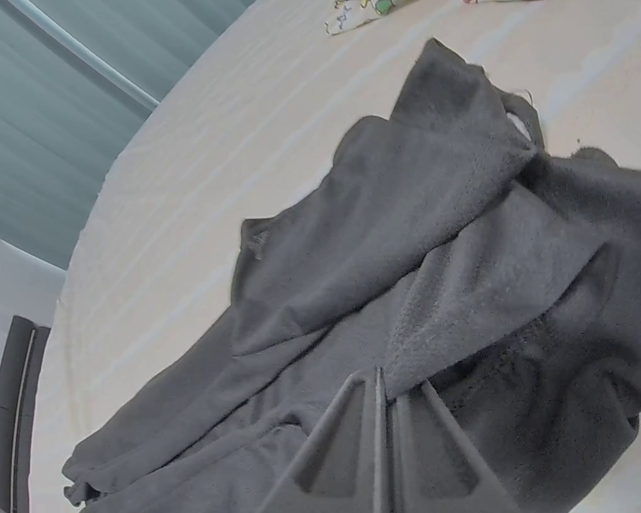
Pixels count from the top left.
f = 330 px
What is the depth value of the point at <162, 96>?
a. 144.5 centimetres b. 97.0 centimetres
a
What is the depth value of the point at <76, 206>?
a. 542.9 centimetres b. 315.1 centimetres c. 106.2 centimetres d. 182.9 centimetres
d
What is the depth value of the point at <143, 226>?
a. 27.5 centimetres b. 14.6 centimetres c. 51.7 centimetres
c
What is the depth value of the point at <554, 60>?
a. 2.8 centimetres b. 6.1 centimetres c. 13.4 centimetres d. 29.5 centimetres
c
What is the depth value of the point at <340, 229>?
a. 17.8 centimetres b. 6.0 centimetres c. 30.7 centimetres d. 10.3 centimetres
a
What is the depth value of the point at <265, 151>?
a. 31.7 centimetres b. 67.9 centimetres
a
